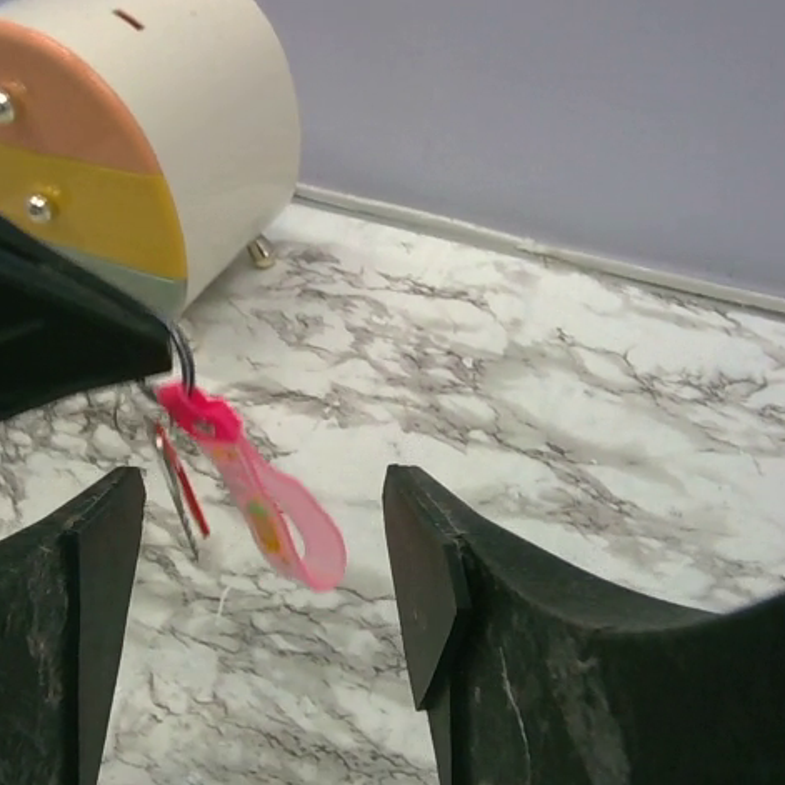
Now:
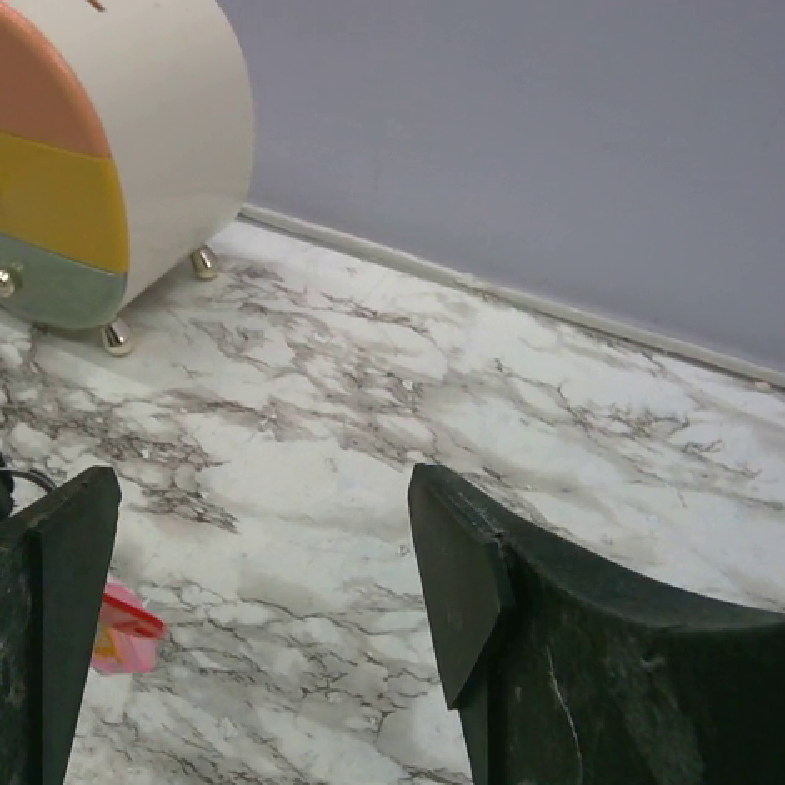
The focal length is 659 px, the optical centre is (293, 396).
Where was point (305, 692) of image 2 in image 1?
[378, 671]
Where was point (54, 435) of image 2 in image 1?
[132, 435]
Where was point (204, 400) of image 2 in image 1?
[269, 392]
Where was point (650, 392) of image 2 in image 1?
[724, 353]
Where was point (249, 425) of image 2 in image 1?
[313, 414]
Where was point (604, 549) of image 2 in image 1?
[670, 522]
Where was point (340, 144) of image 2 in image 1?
[388, 117]
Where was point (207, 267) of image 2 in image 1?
[264, 256]
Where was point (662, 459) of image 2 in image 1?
[737, 424]
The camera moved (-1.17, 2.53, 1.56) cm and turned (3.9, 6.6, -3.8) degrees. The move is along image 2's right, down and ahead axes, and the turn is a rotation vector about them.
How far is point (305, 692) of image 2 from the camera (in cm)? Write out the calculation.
In image 1: (378, 671)
Lens distortion: small
Corrected for the turn = (378, 671) rotated by (-3.9, -6.6, 3.8) degrees = (283, 726)
Disparity in y = 726 − 692 = 34 px
Pixels from centre = 726 − 396 = 330 px
Depth = (focal length × move down − pixels from centre × move ahead) ÷ disparity = (659 × 2.53 − 330 × 1.56) ÷ 34 = (1667.27 − 514.8) ÷ 34 = 1152.47 ÷ 34 = 33.9 cm
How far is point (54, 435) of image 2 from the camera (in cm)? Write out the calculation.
In image 1: (132, 435)
Lens distortion: small
Corrected for the turn = (132, 435) rotated by (-3.9, -6.6, 3.8) degrees = (44, 469)
Disparity in y = 469 − 435 = 34 px
Pixels from centre = 469 − 396 = 73 px
Depth = (focal length × move down − pixels from centre × move ahead) ÷ disparity = (659 × 2.53 − 73 × 1.56) ÷ 34 = (1667.27 − 113.88) ÷ 34 = 1553.39 ÷ 34 = 45.7 cm
